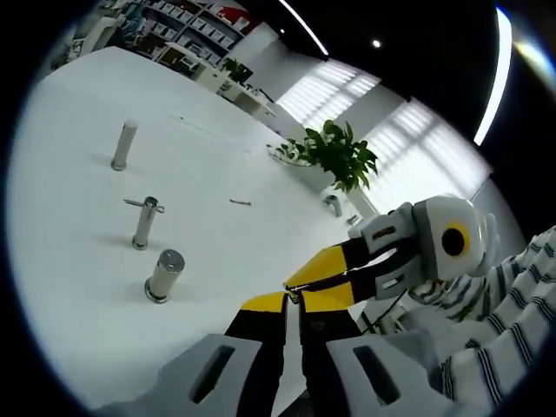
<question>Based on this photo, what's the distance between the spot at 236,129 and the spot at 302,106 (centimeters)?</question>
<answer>About 331.5 centimeters</answer>
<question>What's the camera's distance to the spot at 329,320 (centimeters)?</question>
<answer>About 7.2 centimeters</answer>
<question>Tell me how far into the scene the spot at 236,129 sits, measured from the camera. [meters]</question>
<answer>About 0.628 meters</answer>
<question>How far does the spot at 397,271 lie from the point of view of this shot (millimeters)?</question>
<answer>About 132 millimeters</answer>
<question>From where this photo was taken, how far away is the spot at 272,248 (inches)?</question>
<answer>About 12.5 inches</answer>
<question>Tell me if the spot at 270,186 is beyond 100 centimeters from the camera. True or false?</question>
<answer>False</answer>
